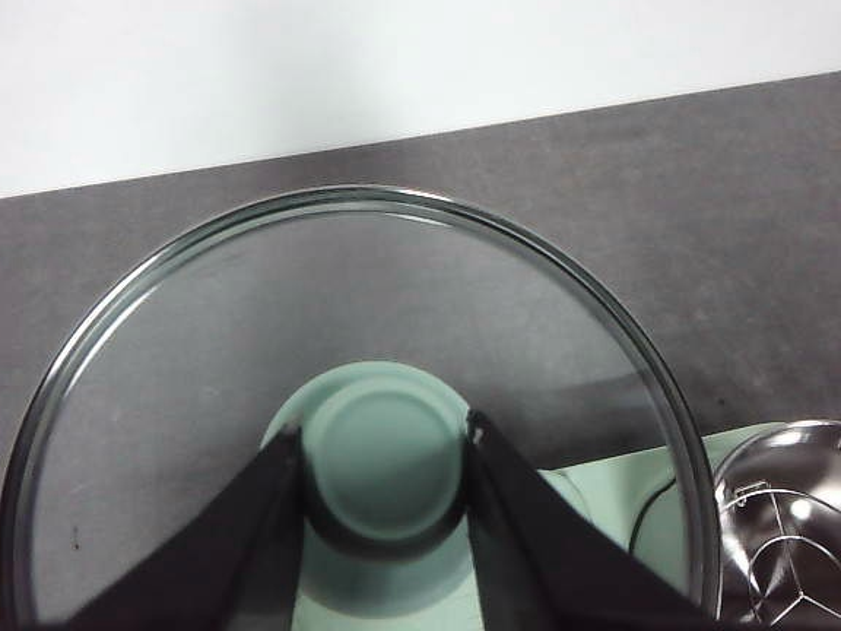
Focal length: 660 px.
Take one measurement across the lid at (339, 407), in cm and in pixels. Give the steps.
True size ≈ 14.9 cm
Edges: (31, 407), (684, 407)
Size in the image = 684 − 31 = 653 px
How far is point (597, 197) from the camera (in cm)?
57.5
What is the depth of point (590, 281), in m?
0.166
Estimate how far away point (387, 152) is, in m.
0.591
